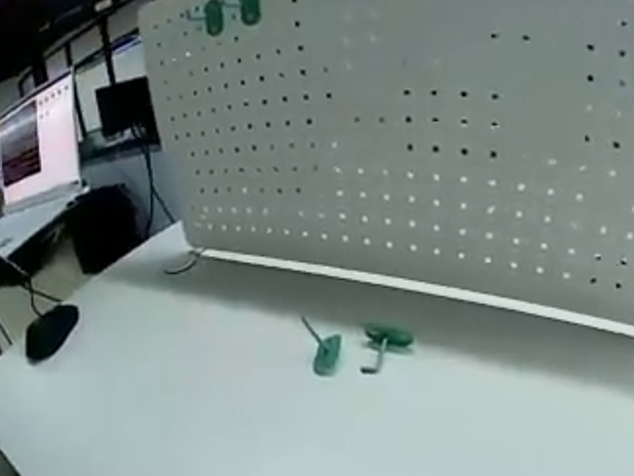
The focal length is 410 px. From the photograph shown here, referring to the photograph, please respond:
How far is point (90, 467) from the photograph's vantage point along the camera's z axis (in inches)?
10.55

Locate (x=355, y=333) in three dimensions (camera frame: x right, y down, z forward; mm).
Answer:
(35, 89, 377)

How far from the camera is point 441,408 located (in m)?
0.278

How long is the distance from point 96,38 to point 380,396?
18.323 feet

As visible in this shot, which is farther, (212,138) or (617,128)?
(212,138)

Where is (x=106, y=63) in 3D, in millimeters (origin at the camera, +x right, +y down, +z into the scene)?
(-2544, -2257, 4283)

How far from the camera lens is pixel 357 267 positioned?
0.460m

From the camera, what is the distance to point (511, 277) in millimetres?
365

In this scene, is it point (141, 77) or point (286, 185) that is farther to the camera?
point (141, 77)

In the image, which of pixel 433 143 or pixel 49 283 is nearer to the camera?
pixel 433 143

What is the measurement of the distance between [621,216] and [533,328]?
0.448ft

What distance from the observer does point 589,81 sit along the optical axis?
0.850 feet

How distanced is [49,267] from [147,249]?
119.39 inches

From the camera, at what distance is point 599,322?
32.6 centimetres

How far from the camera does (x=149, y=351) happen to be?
40.2cm

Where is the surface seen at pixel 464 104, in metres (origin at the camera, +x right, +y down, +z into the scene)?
(0.120, -0.118, 0.325)

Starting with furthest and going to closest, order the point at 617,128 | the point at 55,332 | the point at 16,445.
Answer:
the point at 55,332, the point at 16,445, the point at 617,128

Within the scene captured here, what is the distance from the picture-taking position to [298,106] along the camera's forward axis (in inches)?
16.19

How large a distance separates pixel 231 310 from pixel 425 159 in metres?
0.258

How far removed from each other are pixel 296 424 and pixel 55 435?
0.243 meters

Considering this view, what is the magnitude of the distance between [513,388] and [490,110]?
23.0 cm

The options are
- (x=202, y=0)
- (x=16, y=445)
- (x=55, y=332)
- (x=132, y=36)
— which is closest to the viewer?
(x=16, y=445)

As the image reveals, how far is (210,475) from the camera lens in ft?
0.830
